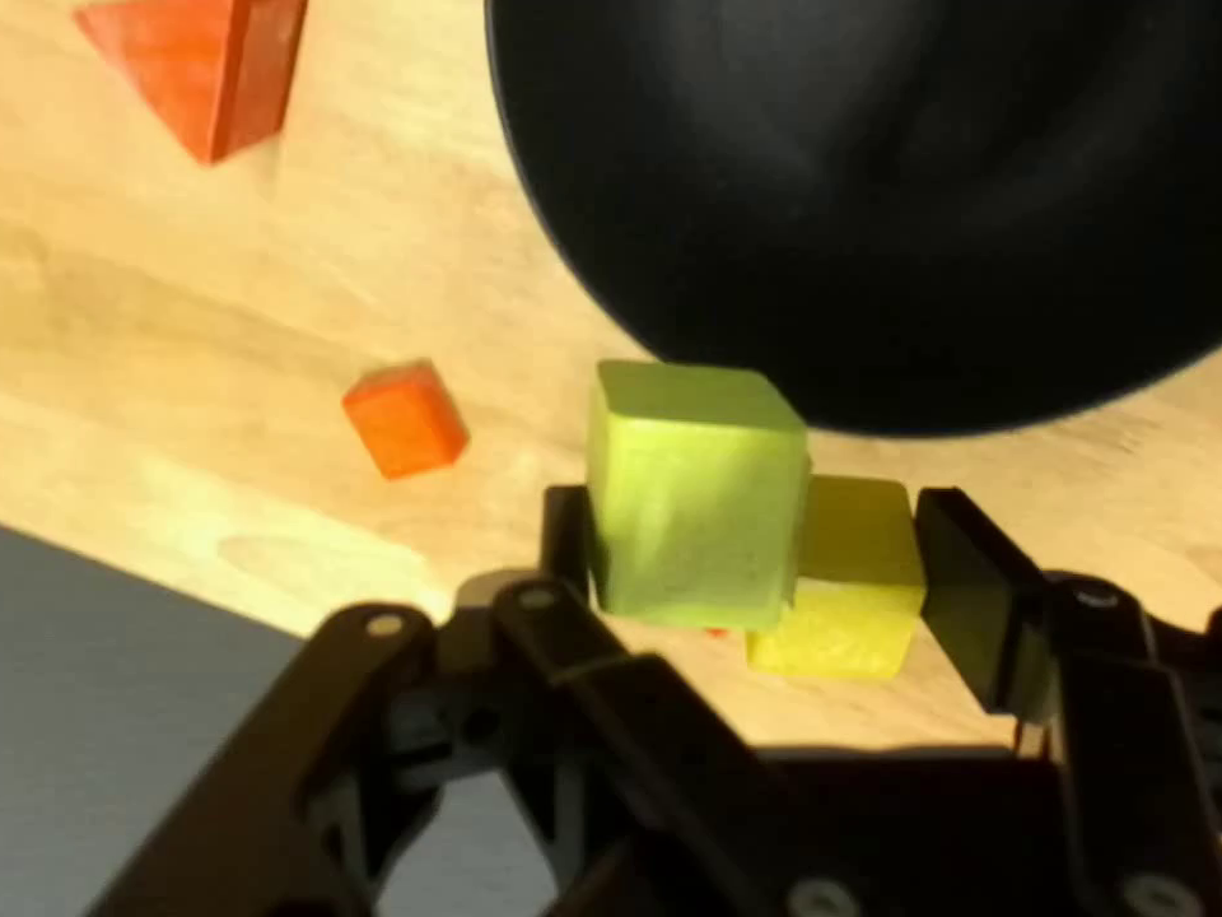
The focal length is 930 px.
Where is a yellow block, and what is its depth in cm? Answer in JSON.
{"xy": [844, 623], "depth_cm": 15.4}
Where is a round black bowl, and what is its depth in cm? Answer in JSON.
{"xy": [926, 217], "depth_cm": 24.4}
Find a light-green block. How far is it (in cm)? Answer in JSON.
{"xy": [689, 524], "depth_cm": 14.0}
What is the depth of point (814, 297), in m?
0.24
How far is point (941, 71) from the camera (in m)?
0.23
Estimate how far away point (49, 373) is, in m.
0.34
